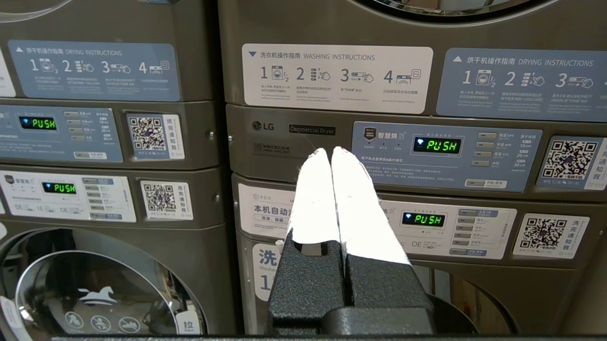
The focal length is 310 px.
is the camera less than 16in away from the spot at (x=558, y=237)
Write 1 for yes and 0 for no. 0
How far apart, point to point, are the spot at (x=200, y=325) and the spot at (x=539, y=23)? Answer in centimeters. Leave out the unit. 88.2
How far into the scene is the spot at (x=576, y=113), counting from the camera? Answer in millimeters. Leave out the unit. 453
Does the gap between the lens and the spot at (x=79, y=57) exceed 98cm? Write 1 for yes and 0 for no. 0
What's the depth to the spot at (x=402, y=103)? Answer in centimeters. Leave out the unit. 46.6
